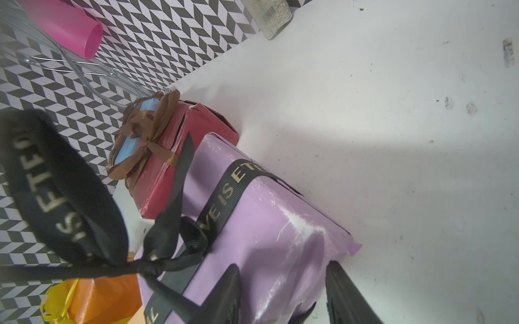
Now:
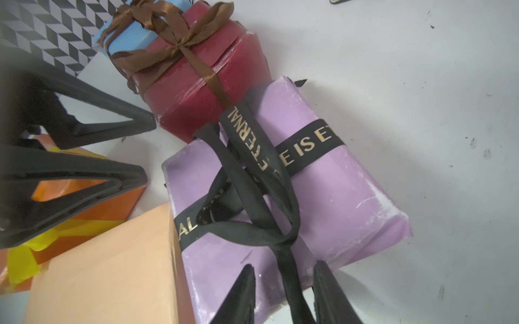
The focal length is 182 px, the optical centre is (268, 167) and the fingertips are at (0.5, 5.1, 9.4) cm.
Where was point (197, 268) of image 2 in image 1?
out of view
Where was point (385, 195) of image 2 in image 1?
[301, 213]
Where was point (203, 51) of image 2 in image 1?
[165, 138]
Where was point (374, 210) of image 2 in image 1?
[291, 237]
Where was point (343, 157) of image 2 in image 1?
[256, 190]
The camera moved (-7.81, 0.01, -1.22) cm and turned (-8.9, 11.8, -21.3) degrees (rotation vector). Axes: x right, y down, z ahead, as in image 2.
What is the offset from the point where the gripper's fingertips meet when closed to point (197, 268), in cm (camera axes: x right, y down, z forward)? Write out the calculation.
In image 1: out of view, so can't triangulate
Estimated depth ≈ 12.2 cm
Right of the camera ≈ -4.8 cm
Down from the camera ≈ 6.4 cm
Offset = (right, down, depth) - fingertips = (-4.8, 6.4, 12.2) - (0.5, 5.1, 9.4) = (-5.3, 1.3, 2.8) cm
If I closed now, would that point be between the fingertips? no
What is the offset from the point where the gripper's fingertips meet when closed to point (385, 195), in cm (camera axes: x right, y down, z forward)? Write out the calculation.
In image 1: (301, 213)
Lens distortion: small
With the camera's turn undone = (301, 213) rotated by (8.9, -11.8, 21.3) degrees = (250, 186)
Disparity in x = 250 - 385 = -135 px
Pixels from centre = 250 - 268 = -18 px
Depth = (focal length * move right - pixels from centre * move ahead) / disparity = (182 * (-7.81) - (-18) * (-1.22)) / (-135) = (-1421.42 - 21.96) / (-135) = -1443.38 / (-135) = 10.7 cm
Right of the camera = (x - centre x) * depth / focal length = (385 - 268) * 10.7 / 182 = 6.9 cm
Down from the camera = (y - centre y) * depth / focal length = (195 - 167) * 10.7 / 182 = 1.6 cm
Offset = (right, down, depth) - fingertips = (6.9, 1.6, 10.7) - (0.5, 5.1, 9.4) = (6.4, -3.5, 1.3) cm
If I closed now, would that point be between the fingertips? no
